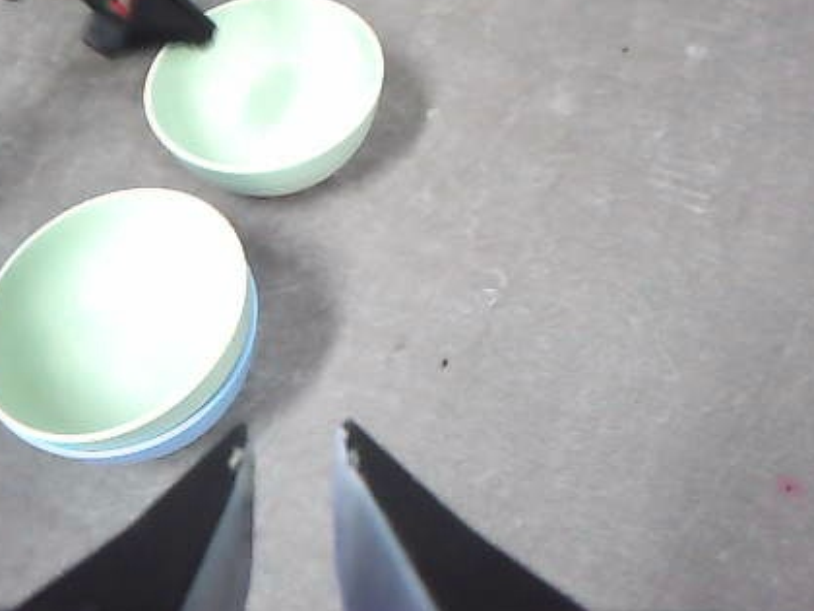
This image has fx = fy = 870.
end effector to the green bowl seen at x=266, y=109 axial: 42.8 centimetres.
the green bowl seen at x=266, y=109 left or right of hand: Left.
